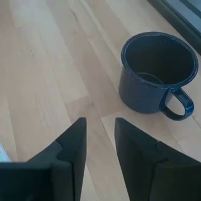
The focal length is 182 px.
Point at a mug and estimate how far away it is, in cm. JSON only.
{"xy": [158, 73], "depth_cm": 31.6}
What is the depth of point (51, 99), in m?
0.322
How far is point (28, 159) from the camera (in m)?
0.271
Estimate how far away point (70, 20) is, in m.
0.430
